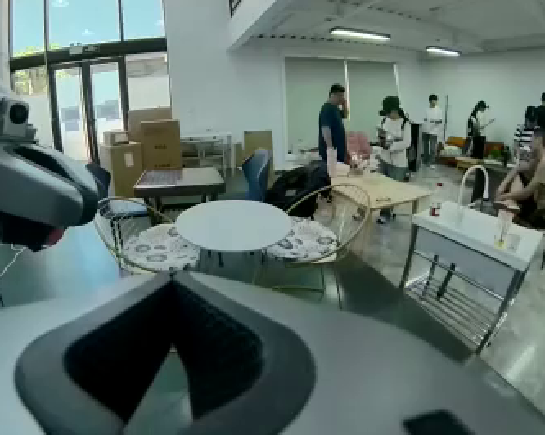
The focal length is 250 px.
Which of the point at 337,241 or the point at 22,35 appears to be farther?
the point at 22,35

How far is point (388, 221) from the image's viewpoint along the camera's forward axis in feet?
11.192

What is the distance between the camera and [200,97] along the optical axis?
4.291 metres

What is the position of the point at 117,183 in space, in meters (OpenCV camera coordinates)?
(-2.047, -0.385, 2.849)

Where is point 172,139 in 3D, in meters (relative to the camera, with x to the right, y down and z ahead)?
(-1.360, -1.073, 3.144)

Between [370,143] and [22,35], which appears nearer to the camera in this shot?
[22,35]

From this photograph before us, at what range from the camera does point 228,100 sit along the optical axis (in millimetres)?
4531

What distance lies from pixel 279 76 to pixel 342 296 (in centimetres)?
455.6

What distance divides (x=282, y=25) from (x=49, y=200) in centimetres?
483.2

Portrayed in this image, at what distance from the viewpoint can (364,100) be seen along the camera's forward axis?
5.707m

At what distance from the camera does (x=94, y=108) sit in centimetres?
372.6

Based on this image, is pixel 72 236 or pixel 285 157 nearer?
pixel 72 236

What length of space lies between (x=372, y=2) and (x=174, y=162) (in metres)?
3.506

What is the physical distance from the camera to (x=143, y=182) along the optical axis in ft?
5.269

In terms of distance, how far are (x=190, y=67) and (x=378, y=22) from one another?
3522mm

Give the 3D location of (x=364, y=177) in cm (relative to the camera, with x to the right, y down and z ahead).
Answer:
(93.1, -37.1, 258.1)

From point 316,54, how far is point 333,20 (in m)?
1.343

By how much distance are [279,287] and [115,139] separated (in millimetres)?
2793

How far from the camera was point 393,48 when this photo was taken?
540.5 cm

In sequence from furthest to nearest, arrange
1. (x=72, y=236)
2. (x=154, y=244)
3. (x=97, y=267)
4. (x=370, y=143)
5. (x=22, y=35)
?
1. (x=370, y=143)
2. (x=22, y=35)
3. (x=72, y=236)
4. (x=97, y=267)
5. (x=154, y=244)

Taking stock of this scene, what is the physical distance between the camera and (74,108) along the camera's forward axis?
11.637ft

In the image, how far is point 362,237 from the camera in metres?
2.963

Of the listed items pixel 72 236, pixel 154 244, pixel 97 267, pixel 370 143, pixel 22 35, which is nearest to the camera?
pixel 154 244
